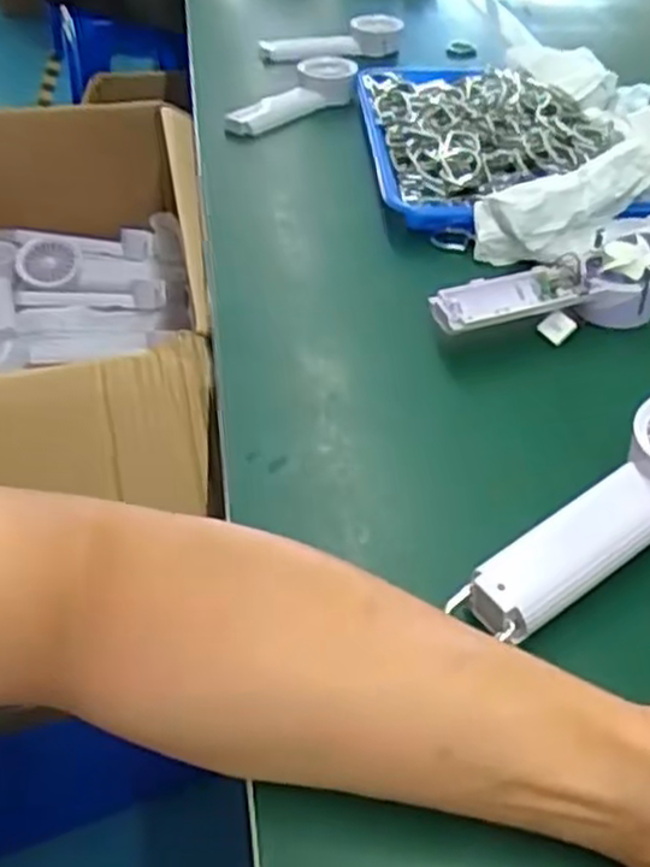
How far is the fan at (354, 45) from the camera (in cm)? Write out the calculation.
Opposite edges: (258, 42), (402, 35)
Real span ≈ 17.9 cm
Span in the image = √((402 − 258)² + (42 − 35)²) = 144 px
Focal length ≈ 870 px
Depth = focal length × real span ÷ span in the image = 870 × 17.9 ÷ 144 = 108.1 cm
